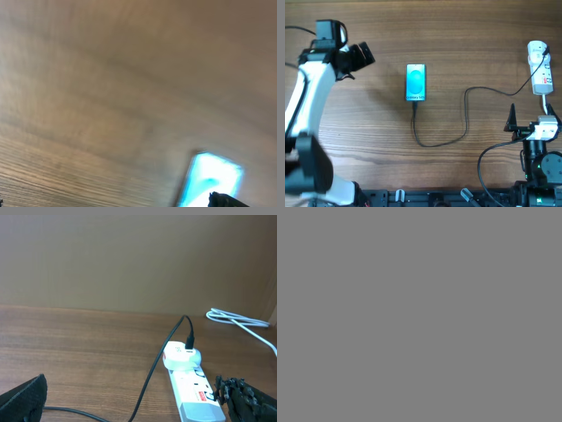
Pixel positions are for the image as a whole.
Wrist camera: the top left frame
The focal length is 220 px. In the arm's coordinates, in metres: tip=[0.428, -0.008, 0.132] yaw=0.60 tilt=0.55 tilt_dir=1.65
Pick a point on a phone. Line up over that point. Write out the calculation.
Phone: pixel (202, 197)
Where the gripper would land: (67, 158)
Offset right in the image ≈ 0.166 m
Offset up in the image ≈ -0.054 m
Image right, in the arm's axes = (cos(yaw), sin(yaw)) = (cos(0.60), sin(0.60)) = (0.825, 0.565)
Image up, in the arm's axes = (-sin(yaw), cos(yaw)) = (-0.565, 0.825)
Move = offset right × image right + offset up × image up = 0.166 × (0.825, 0.565) + (-0.054) × (-0.565, 0.825) = (0.167, 0.049) m
Target = tip + move = (0.428, -0.008) + (0.167, 0.049) = (0.595, 0.041) m
Distance to move = √(0.167² + 0.049²) = 0.174 m
Lined up to begin with (within 0.02 m)? 0.174 ≥ 0.02, so no
